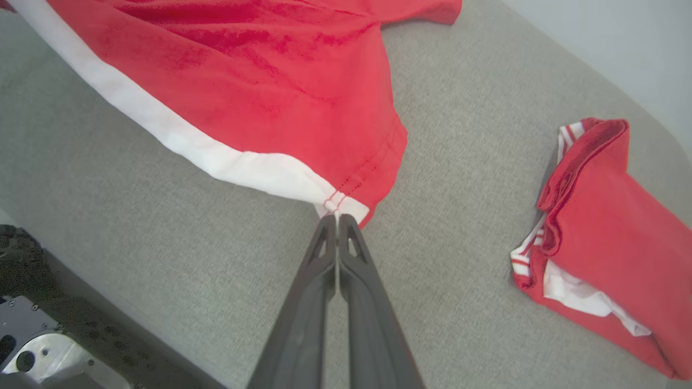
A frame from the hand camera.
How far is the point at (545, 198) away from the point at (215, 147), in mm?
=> About 273 mm.
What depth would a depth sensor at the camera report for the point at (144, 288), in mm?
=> About 175 mm.
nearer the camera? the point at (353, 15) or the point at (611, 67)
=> The point at (353, 15).
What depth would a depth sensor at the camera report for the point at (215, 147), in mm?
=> About 175 mm.
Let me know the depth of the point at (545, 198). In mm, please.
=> About 229 mm.
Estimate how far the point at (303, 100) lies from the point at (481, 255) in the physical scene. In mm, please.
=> About 189 mm.
